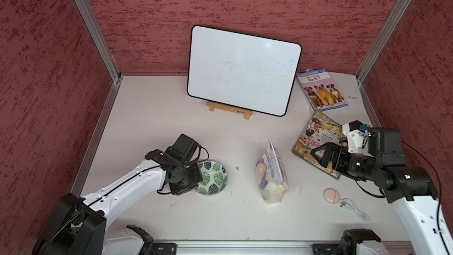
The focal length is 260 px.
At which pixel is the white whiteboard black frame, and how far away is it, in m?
(254, 75), 0.975 m
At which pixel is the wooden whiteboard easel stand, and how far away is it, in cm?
(247, 114), 105.1 cm
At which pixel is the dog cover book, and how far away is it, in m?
(323, 95), 1.131 m
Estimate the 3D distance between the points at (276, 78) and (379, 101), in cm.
51.6
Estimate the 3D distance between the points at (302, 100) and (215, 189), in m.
0.553
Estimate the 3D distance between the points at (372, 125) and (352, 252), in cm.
57.7
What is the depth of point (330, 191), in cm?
87.4
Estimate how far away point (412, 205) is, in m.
0.465
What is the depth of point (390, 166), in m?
0.547
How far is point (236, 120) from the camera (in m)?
1.070
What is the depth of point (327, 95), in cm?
112.8
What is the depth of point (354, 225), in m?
0.833
